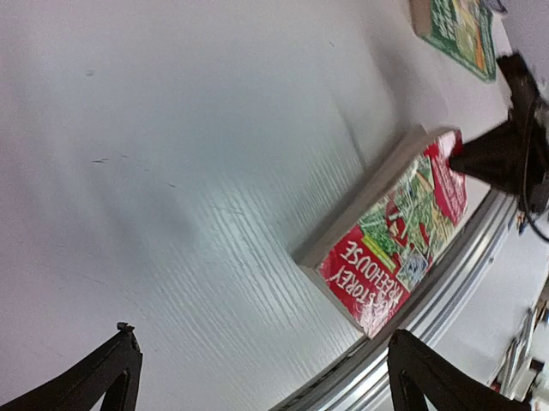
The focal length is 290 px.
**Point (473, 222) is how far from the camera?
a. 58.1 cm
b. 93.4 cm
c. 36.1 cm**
c

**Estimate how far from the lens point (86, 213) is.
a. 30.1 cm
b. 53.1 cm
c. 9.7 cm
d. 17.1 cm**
d

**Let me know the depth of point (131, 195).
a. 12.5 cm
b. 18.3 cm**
b

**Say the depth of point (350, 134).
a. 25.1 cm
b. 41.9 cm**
a

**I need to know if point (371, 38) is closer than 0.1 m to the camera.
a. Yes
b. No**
b

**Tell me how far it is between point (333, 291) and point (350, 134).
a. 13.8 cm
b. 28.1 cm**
a

